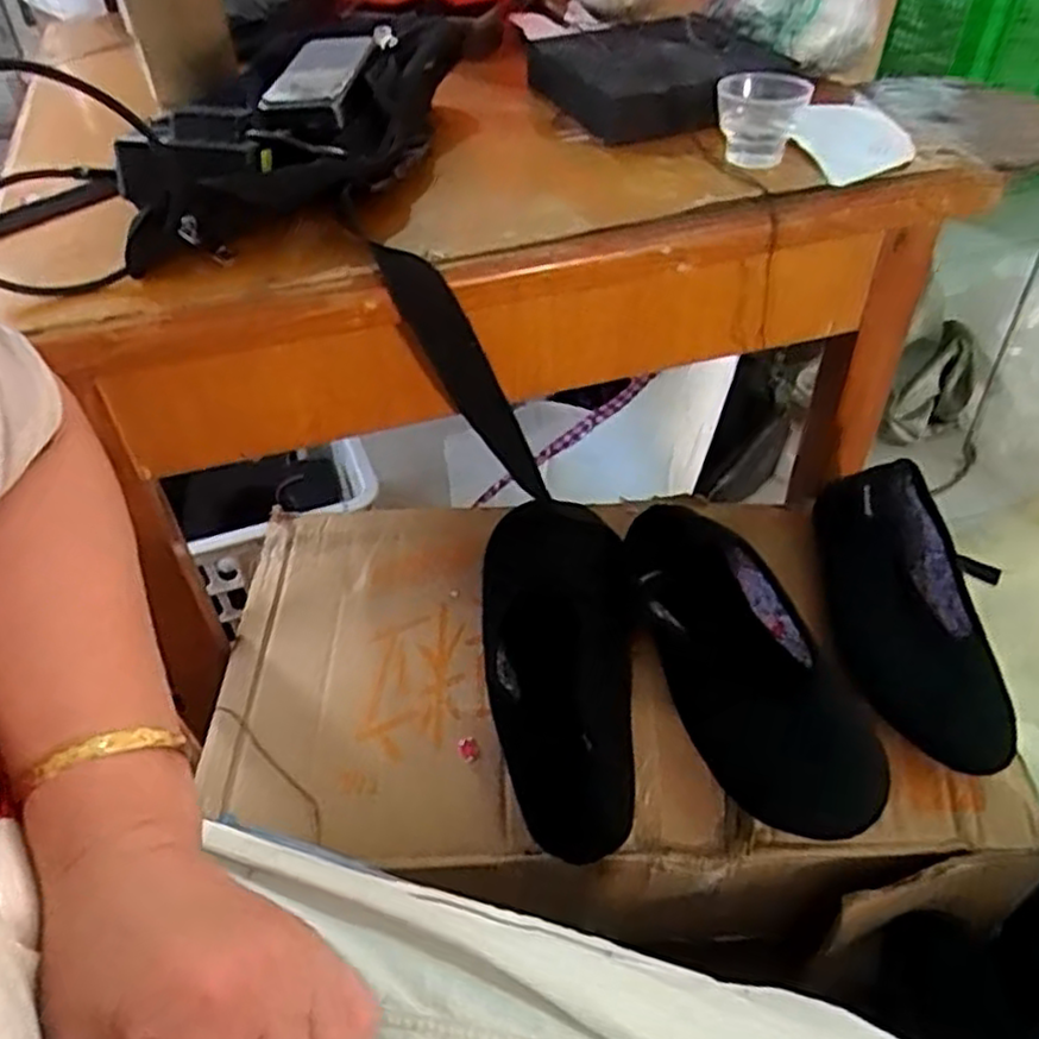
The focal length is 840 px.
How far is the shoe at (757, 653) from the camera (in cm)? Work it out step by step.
Opposite edges: (636, 517), (854, 837)
Actual size across the view ≈ 26.3 cm
Size in the image = √((854 - 636)² + (837 - 517)²) = 387 px
Distance = focal length × actual size / size in the image = 840 × 26.3 / 387 = 57.1 cm
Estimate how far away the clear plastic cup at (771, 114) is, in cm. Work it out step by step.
Opposite edges: (716, 91), (813, 91)
Actual size across the view ≈ 6.1 cm
Size in the image = 813 - 716 = 97 px
Distance = focal length × actual size / size in the image = 840 × 6.1 / 97 = 52.8 cm
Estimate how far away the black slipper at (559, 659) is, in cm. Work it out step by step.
Opposite edges: (559, 502), (557, 858)
Actual size across the view ≈ 23.9 cm
Size in the image = √((559 - 557)² + (858 - 502)²) = 356 px
Distance = focal length × actual size / size in the image = 840 × 23.9 / 356 = 56.4 cm
